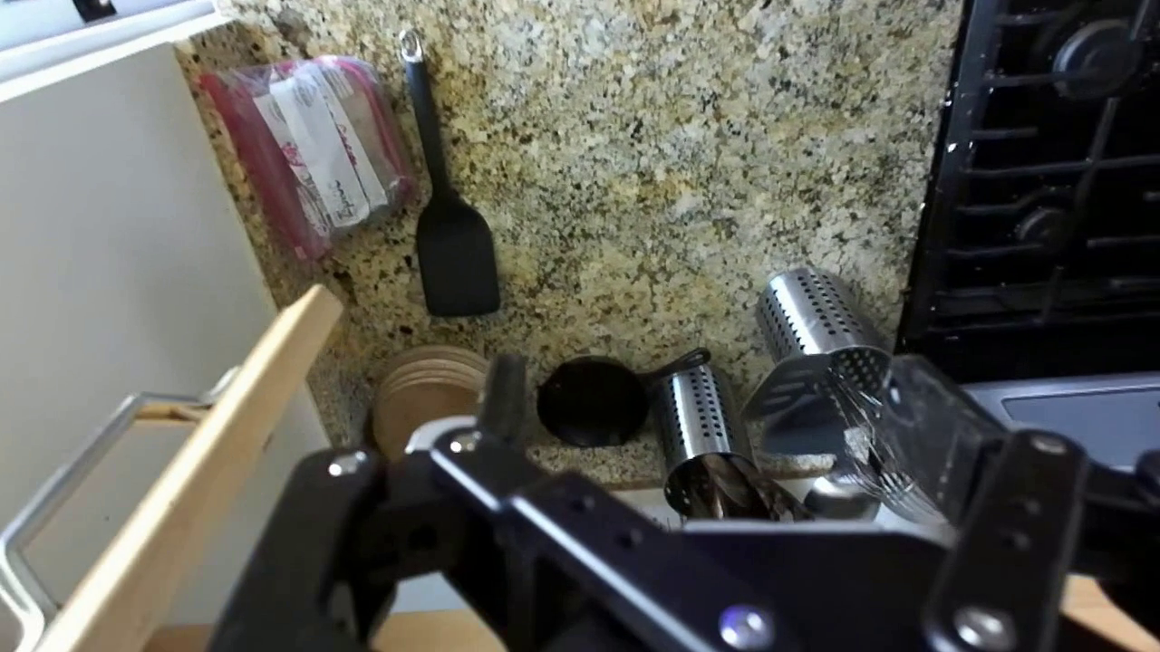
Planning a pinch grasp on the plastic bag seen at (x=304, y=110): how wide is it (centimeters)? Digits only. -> 16.0
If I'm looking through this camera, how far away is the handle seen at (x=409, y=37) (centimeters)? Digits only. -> 69.4
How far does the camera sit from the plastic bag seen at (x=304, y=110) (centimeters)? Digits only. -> 65.8
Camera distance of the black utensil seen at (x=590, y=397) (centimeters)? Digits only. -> 93.2
